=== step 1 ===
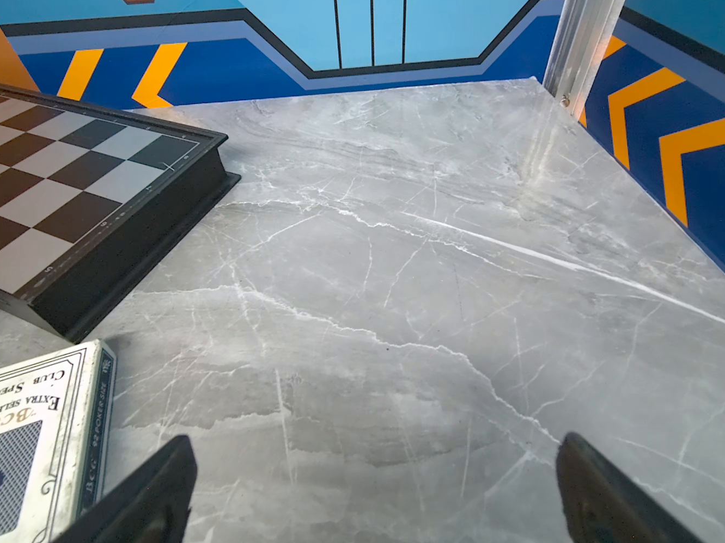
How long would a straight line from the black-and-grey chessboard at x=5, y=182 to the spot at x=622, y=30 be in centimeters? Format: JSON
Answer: {"result_cm": 53.4}
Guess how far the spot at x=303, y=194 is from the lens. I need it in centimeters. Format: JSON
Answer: {"result_cm": 29.5}
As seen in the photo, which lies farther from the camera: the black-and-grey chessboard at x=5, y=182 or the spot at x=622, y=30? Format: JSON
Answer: {"result": "spot at x=622, y=30"}
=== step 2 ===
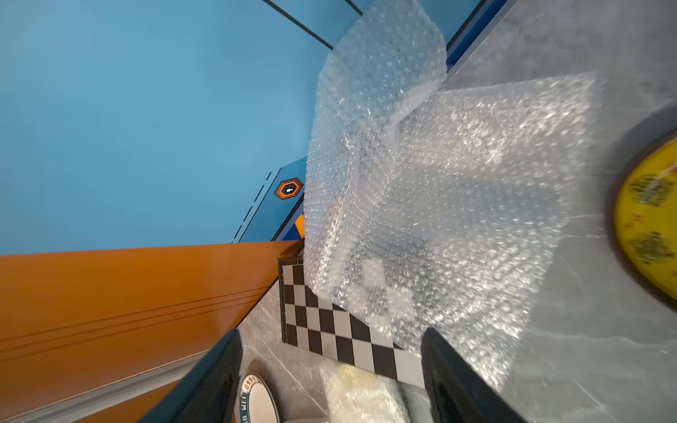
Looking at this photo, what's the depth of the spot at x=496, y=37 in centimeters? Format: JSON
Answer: {"result_cm": 27.8}
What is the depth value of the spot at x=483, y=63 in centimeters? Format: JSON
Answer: {"result_cm": 28.6}
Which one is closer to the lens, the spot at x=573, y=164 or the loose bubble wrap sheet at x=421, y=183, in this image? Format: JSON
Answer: {"result": "spot at x=573, y=164"}
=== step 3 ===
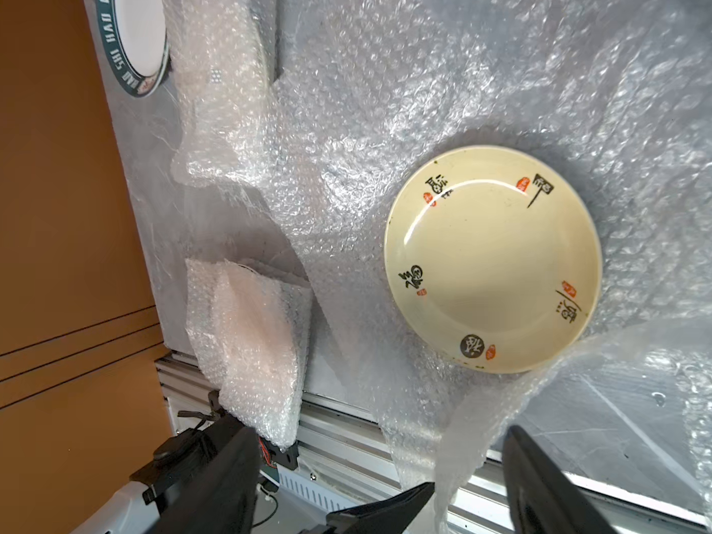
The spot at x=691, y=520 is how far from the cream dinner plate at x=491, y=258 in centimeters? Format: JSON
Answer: {"result_cm": 19.7}
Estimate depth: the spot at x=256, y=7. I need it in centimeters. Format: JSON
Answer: {"result_cm": 30.5}
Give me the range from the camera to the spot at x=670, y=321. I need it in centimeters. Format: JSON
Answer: {"result_cm": 18.7}
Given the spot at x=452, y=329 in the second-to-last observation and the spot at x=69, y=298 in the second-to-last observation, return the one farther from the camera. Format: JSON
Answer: {"result": "spot at x=69, y=298 in the second-to-last observation"}
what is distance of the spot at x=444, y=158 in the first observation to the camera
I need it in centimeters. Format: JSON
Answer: {"result_cm": 31.7}
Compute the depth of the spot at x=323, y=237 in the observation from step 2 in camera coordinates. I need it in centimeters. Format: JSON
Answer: {"result_cm": 31.7}
